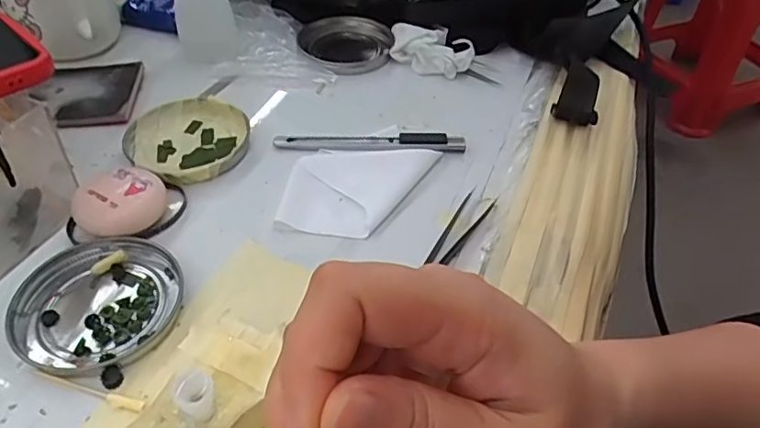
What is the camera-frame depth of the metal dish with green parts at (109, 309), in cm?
28.4
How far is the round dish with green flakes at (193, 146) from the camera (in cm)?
37.5
